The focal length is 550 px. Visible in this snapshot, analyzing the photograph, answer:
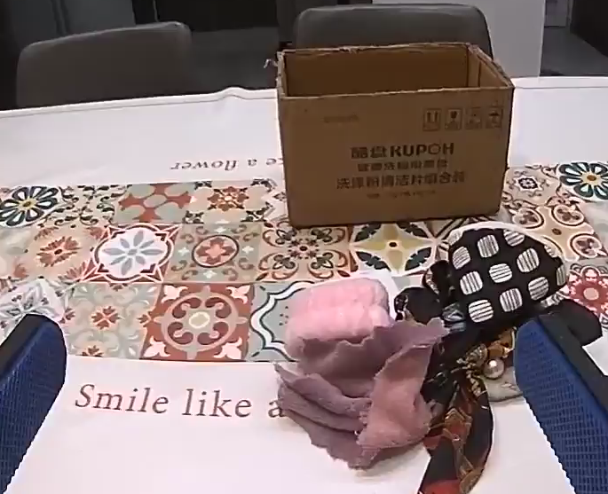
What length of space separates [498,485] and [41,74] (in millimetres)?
998

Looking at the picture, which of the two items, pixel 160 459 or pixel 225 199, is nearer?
pixel 160 459

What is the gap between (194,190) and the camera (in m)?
0.661

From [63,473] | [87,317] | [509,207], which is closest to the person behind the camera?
[63,473]

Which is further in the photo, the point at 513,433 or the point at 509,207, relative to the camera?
the point at 509,207

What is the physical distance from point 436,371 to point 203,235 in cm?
30.2

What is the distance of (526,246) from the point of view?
1.324 feet

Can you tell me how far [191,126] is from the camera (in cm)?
81.0

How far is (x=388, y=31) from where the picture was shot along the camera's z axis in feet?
3.042

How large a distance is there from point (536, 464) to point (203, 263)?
0.365 meters

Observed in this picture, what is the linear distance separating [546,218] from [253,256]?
1.058 feet

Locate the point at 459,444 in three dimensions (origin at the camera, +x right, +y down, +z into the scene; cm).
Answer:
(10.6, 13.9, 35.0)

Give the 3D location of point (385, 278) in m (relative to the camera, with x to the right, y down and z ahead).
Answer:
(0.076, 0.031, 0.505)

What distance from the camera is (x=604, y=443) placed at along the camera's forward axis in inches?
3.07

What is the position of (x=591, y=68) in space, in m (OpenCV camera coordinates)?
(1.735, -1.004, 2.811)

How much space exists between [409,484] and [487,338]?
12.8 centimetres

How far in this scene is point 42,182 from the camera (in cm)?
70.0

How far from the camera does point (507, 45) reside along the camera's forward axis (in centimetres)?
164.2

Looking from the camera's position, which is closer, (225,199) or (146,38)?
(225,199)

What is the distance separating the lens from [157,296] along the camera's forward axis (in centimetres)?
51.3

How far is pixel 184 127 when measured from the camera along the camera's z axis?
81.1 centimetres

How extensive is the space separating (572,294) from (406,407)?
222 mm

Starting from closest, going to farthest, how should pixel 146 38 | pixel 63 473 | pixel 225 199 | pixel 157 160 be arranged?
1. pixel 63 473
2. pixel 225 199
3. pixel 157 160
4. pixel 146 38
